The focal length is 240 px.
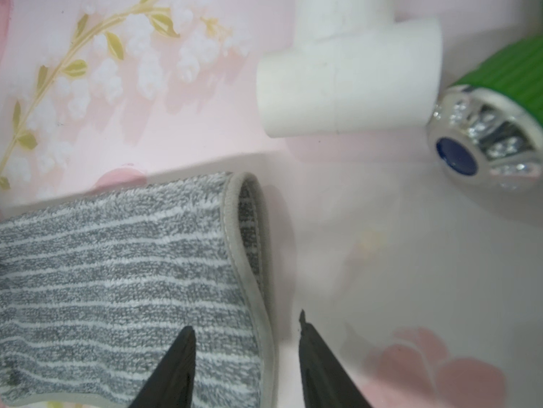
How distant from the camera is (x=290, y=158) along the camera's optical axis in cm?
12.8

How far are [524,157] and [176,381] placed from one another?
114mm

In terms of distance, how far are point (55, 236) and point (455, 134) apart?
222 millimetres

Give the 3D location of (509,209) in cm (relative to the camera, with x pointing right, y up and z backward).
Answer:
(9.2, -0.2, -10.5)

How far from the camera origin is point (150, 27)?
15.4 centimetres

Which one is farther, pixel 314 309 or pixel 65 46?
pixel 65 46

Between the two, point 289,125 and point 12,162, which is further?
point 12,162

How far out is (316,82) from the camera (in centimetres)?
9.1

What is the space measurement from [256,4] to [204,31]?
0.034m

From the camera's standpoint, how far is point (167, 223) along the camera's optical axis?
0.121m

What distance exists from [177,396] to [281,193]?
0.293 feet

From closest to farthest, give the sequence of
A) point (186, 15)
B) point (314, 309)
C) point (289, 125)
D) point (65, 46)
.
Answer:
1. point (289, 125)
2. point (314, 309)
3. point (186, 15)
4. point (65, 46)

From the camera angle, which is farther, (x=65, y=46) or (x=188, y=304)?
(x=65, y=46)

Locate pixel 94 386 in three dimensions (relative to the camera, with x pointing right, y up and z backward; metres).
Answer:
(-0.120, -0.115, -0.152)

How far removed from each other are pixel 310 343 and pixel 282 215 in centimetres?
5.9

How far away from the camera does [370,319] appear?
11.8cm

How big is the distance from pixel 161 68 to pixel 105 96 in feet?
0.170

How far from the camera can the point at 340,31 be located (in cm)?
8.7

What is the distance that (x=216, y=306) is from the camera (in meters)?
0.122

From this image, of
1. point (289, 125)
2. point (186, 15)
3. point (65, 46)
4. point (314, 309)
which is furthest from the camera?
point (65, 46)

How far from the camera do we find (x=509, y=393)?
0.344ft

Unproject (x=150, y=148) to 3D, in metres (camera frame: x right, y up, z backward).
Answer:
(-0.081, 0.034, -0.153)

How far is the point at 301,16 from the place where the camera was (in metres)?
0.094
